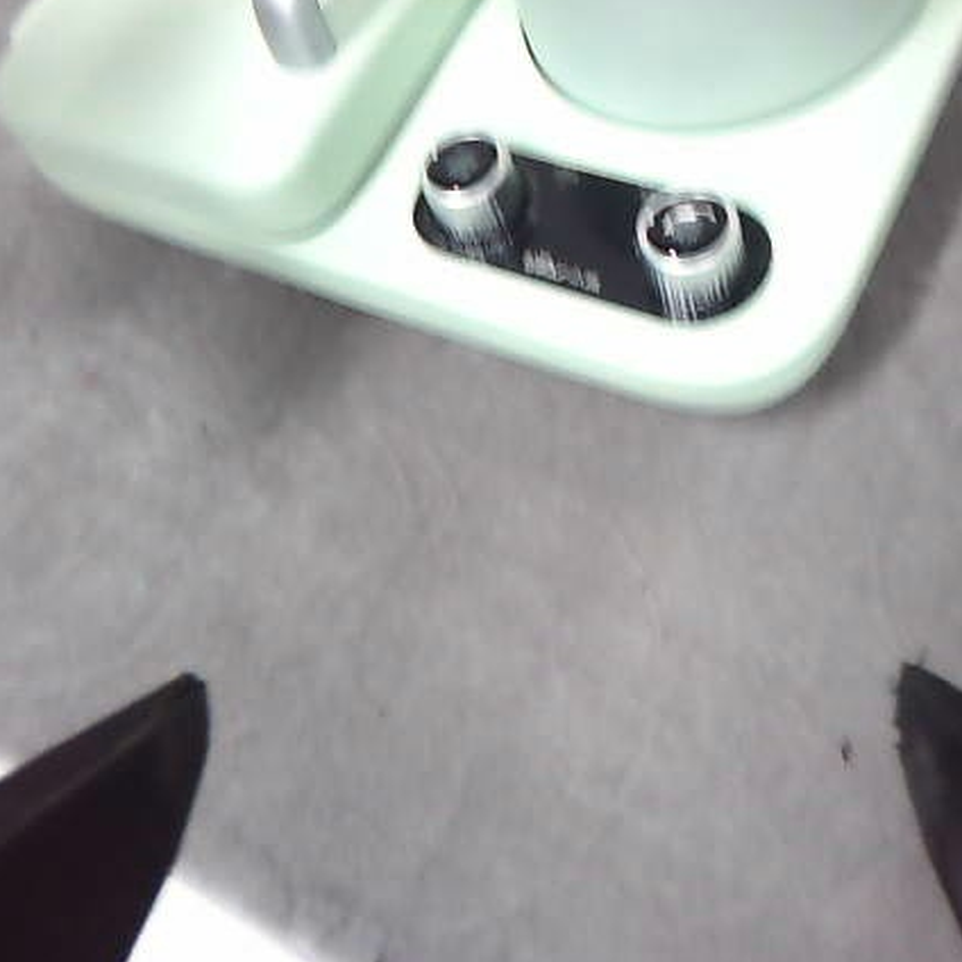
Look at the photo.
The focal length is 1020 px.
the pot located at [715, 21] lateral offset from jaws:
right: 0.050 m
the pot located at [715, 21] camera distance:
0.316 m
